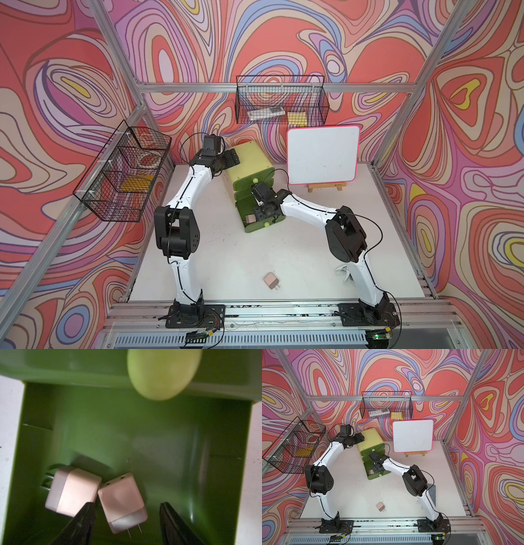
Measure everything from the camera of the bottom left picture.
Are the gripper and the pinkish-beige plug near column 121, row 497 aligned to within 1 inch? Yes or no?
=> yes
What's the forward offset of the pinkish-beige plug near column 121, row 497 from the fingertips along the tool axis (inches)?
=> Around 0.6 inches forward.
